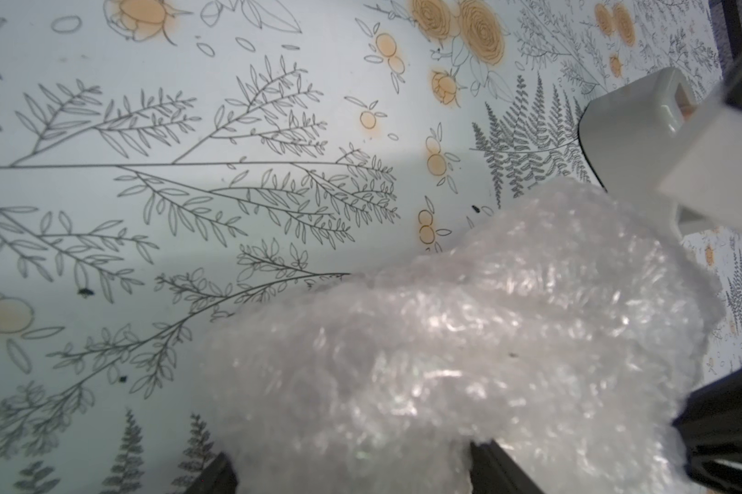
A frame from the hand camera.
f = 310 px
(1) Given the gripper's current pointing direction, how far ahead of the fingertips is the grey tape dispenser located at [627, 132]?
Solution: 16.6 cm
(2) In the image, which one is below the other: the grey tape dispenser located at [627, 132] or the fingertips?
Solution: the fingertips
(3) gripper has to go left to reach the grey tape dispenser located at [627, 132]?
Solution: no
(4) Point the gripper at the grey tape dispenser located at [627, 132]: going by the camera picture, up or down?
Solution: up
